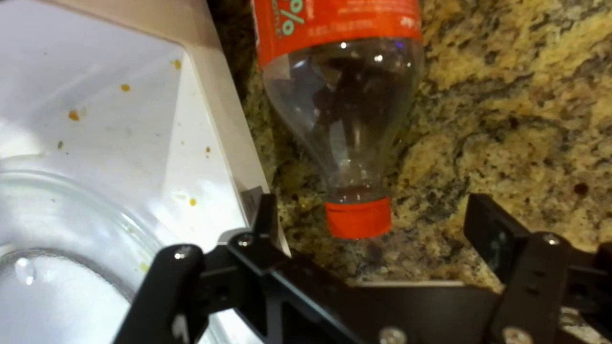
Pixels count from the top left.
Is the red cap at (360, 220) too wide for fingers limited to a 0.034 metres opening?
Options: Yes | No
No
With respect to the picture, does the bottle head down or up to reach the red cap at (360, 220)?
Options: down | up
down
